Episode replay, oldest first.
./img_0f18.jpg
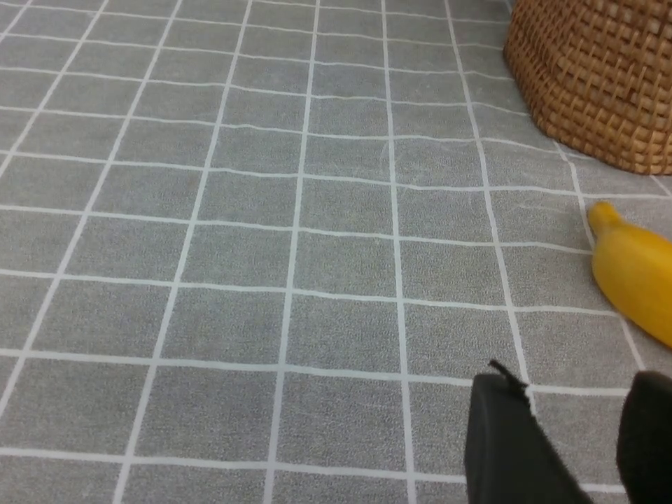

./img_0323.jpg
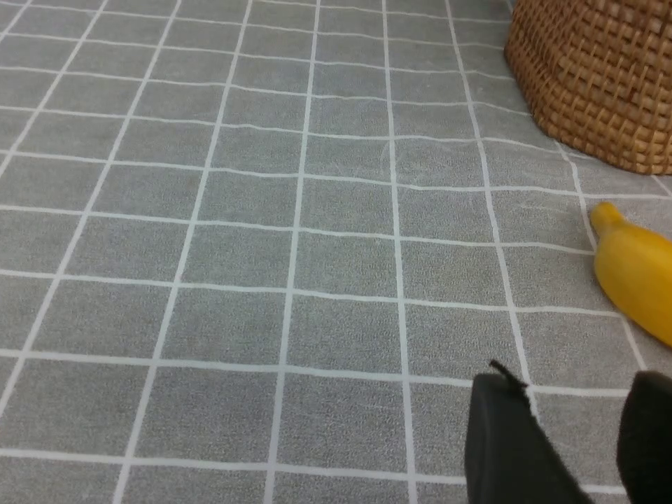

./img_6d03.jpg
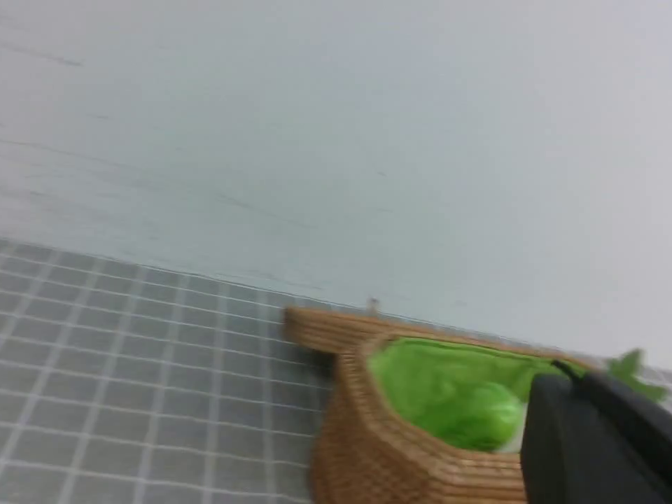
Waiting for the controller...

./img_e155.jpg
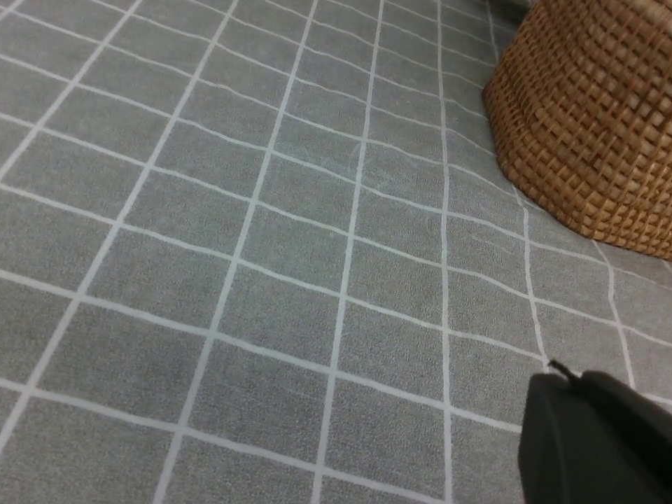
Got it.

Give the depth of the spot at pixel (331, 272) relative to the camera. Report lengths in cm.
The camera is 26.7 centimeters from the spot at pixel (331, 272).

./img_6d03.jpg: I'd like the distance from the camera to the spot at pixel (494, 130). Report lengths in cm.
Around 71.0 centimeters.

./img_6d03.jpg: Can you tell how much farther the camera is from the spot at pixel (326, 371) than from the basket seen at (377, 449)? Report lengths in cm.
About 26.3 centimeters.

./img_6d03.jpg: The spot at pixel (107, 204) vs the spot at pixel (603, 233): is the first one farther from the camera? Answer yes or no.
no

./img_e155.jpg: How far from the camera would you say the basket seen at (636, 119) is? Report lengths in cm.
Its depth is about 31.4 centimeters.

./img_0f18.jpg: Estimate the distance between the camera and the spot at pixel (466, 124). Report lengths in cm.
Roughly 36.4 centimeters.

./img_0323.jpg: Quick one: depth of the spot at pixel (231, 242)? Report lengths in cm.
About 27.9 centimeters.

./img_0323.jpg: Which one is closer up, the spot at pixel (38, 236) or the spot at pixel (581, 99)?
That would be the spot at pixel (38, 236).

